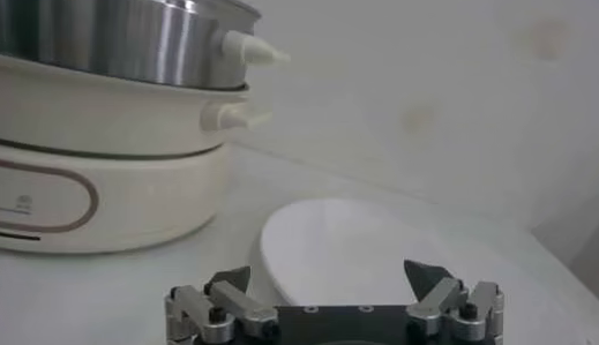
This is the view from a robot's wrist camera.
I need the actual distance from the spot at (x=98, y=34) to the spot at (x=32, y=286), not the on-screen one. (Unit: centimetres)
18.0 cm
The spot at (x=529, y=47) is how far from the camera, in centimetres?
61.7 cm
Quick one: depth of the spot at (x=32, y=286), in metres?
0.269 m
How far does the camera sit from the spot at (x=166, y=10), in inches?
10.6 in
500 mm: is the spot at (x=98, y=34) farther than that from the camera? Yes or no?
no
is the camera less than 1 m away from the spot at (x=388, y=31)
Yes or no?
yes
